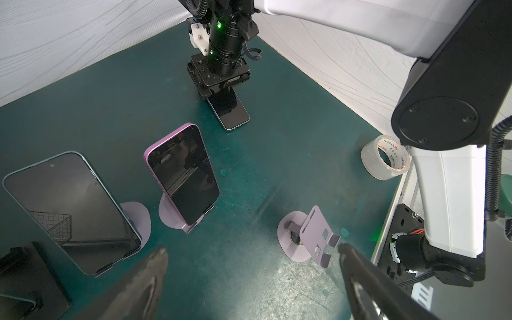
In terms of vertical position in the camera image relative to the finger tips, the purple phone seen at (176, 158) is further up.
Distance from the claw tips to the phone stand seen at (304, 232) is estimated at 20 cm.
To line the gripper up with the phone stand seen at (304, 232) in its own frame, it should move 8 cm right and 13 cm down.
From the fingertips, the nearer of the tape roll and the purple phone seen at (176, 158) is the purple phone.
